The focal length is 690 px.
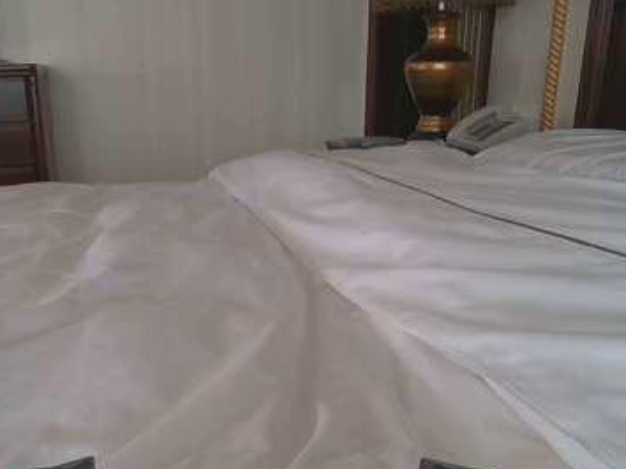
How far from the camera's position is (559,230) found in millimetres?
673

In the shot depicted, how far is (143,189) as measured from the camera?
136.9 cm

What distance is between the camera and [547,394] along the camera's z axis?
43.6cm

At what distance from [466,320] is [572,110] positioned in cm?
163.8

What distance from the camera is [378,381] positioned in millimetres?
531

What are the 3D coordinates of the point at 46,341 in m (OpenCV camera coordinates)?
(-0.229, 0.091, 0.567)

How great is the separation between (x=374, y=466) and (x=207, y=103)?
3181 millimetres

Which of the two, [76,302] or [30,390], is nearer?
[30,390]

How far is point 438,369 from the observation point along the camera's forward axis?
545 millimetres

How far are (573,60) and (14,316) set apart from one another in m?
1.807

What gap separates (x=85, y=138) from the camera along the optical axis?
329.4 cm

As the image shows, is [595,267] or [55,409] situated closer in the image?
[55,409]

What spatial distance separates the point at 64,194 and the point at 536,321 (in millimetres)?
1006

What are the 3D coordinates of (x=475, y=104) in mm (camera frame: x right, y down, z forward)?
(550, -439, 2528)

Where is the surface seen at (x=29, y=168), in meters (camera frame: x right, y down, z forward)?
(-1.176, -0.278, 2.786)

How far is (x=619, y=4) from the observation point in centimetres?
183.0

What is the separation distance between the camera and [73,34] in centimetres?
318.6

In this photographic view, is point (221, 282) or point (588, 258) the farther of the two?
point (221, 282)

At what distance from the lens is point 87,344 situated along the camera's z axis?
56.7cm

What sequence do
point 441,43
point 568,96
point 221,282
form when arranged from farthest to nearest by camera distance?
point 441,43 → point 568,96 → point 221,282

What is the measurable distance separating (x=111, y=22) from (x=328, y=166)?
2.486m

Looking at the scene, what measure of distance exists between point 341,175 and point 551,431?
66.2 centimetres

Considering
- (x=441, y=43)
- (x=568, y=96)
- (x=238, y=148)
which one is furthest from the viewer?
(x=238, y=148)
